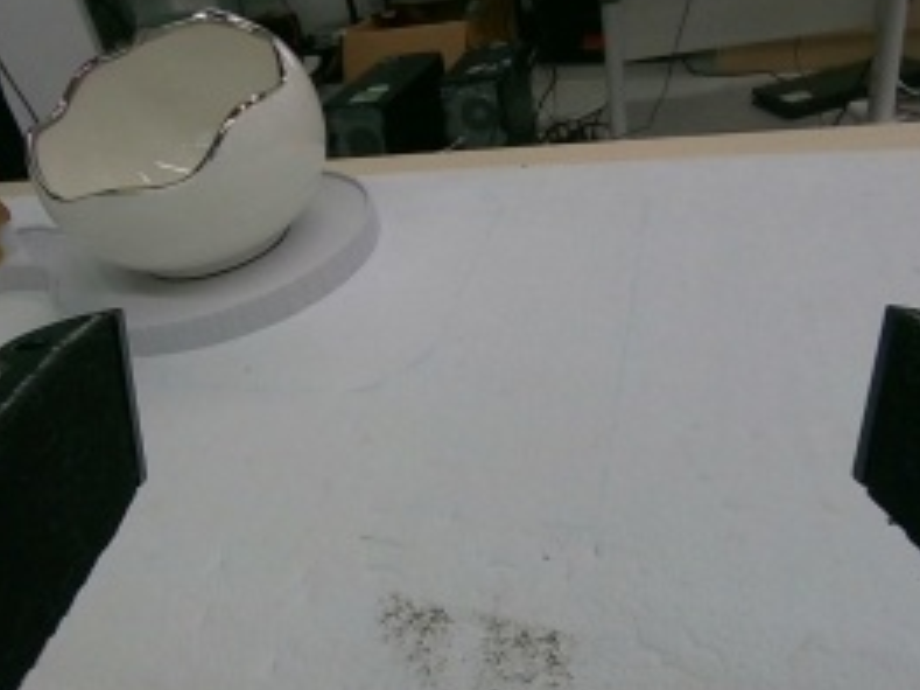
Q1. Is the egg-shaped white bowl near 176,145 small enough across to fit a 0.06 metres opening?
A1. Nope.

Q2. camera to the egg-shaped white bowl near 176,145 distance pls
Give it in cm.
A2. 39.8 centimetres.

